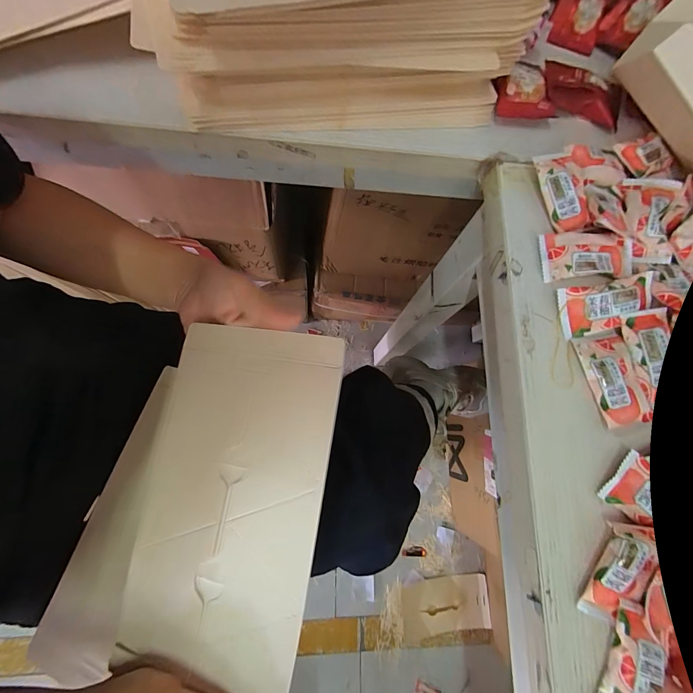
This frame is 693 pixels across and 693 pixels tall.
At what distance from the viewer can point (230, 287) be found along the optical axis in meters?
0.232

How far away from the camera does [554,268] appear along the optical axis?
10.16 inches

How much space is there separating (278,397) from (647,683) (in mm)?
282

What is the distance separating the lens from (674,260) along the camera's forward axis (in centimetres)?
26.1

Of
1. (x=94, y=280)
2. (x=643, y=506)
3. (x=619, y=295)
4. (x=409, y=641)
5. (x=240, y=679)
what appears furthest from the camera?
(x=409, y=641)

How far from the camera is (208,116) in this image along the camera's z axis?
0.249 meters

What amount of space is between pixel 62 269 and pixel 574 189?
0.418 m

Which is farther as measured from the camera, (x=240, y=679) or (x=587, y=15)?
(x=587, y=15)

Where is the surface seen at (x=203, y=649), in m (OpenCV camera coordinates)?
(-0.087, 0.185, 0.199)

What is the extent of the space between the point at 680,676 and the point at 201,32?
1.618ft

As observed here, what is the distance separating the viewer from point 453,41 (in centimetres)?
23.7

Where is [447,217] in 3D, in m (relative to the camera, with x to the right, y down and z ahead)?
(0.158, -0.202, 0.511)

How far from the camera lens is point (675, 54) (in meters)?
0.217

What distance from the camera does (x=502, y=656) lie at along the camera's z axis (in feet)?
2.595

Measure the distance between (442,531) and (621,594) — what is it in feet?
2.528

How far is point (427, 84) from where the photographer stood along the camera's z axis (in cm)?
27.5

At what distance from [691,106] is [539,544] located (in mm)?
326

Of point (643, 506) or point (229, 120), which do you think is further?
point (229, 120)

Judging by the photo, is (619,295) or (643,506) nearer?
(643,506)

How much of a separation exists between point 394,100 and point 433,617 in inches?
41.89

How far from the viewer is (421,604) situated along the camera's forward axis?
0.832 m

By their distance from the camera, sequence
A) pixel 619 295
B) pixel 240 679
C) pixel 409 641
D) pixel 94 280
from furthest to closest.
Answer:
pixel 409 641
pixel 94 280
pixel 619 295
pixel 240 679

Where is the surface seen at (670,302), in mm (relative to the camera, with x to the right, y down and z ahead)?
(244, -33, 246)
